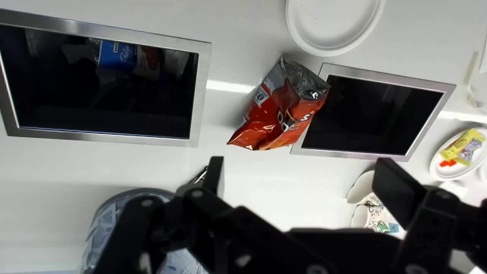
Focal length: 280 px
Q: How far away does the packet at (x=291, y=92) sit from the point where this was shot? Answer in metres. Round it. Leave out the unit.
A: 0.39
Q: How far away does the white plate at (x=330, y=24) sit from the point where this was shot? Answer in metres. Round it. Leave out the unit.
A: 0.42
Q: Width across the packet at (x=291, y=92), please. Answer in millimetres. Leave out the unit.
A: 98
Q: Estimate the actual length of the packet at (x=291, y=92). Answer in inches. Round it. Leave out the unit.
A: 6
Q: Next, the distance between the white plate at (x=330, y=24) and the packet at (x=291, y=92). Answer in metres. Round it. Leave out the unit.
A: 0.13
